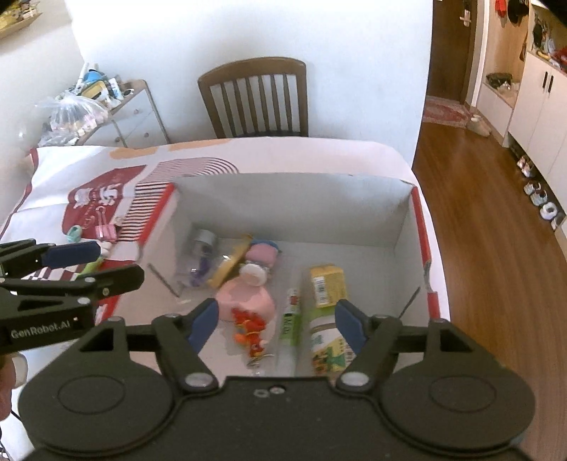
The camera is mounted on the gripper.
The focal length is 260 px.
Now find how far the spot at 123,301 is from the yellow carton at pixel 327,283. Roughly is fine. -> Roughly 19 cm in a straight line.
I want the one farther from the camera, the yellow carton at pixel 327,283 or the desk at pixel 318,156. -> The desk is farther.
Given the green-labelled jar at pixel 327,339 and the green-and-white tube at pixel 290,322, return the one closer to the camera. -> The nearer one is the green-labelled jar.
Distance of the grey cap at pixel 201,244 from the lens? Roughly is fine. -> 33 cm or so.
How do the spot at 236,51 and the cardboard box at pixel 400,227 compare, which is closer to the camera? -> Going with the cardboard box at pixel 400,227.
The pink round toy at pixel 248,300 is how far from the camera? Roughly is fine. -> Close to 28 cm.
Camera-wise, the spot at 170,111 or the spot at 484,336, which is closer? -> It's the spot at 484,336.
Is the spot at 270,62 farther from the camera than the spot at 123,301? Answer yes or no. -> yes
